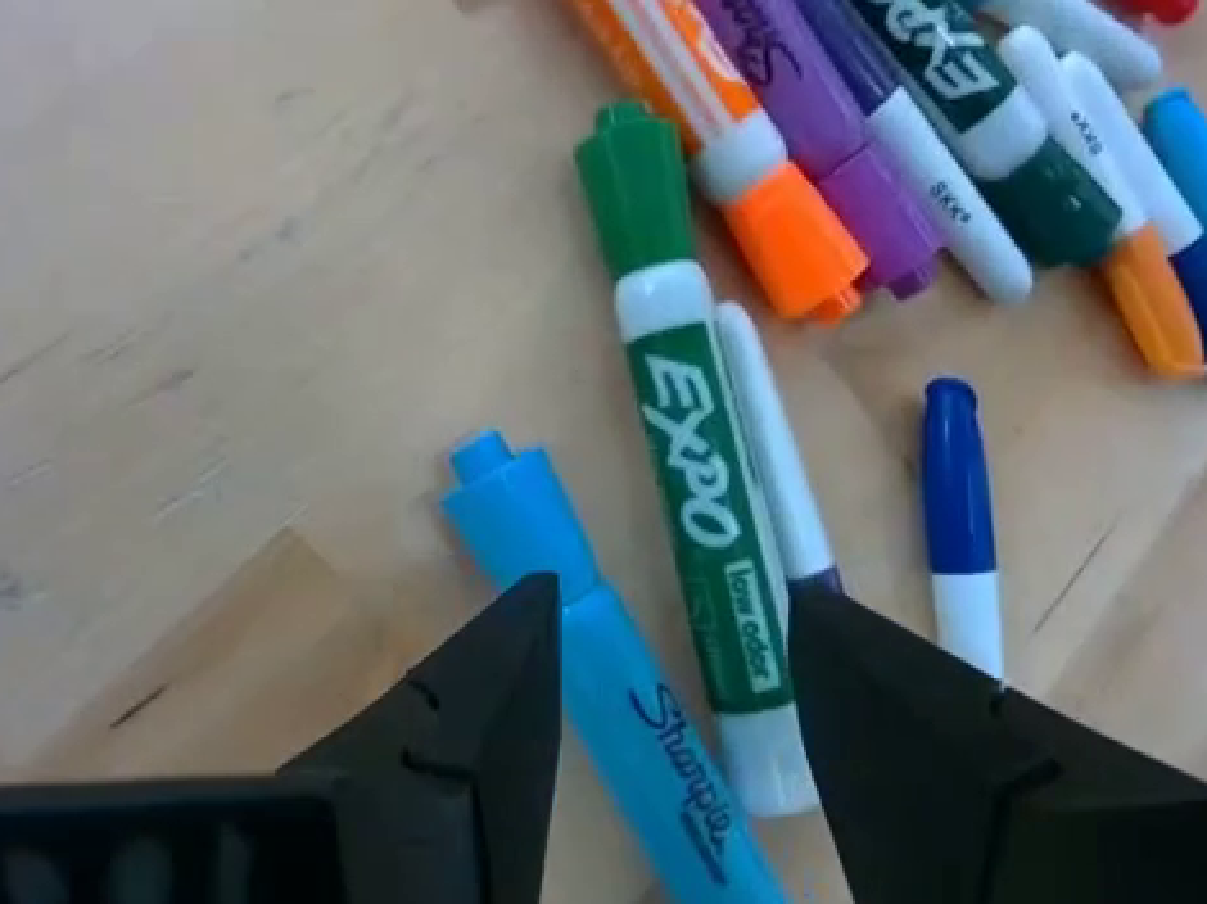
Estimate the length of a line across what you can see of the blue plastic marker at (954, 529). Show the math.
Physical size ≈ 1.2 cm
Edge pixels: (925, 533), (992, 526)
Size in the image = √((992 - 925)² + (533 - 526)²) = 67 px
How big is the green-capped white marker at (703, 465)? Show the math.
Physical size ≈ 11.9 cm
Edge pixels: (616, 106), (788, 813)
Size in the image = √((788 - 616)² + (813 - 106)²) = 728 px
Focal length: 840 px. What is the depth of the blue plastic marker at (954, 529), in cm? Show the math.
Distance = focal length × physical size / size in the image = 840 × 1.2 / 67 = 15.0 cm
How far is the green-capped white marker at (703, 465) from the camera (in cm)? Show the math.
Distance = focal length × physical size / size in the image = 840 × 11.9 / 728 = 13.7 cm
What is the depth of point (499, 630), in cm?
8.8
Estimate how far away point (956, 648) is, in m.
0.16
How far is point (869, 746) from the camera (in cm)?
8.2
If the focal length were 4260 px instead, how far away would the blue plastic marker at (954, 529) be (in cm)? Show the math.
Distance = focal length × physical size / size in the image = 4260 × 1.2 / 67 = 76.3 cm
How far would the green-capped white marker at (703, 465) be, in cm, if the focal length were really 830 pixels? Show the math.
Distance = focal length × physical size / size in the image = 830 × 11.9 / 728 = 13.6 cm
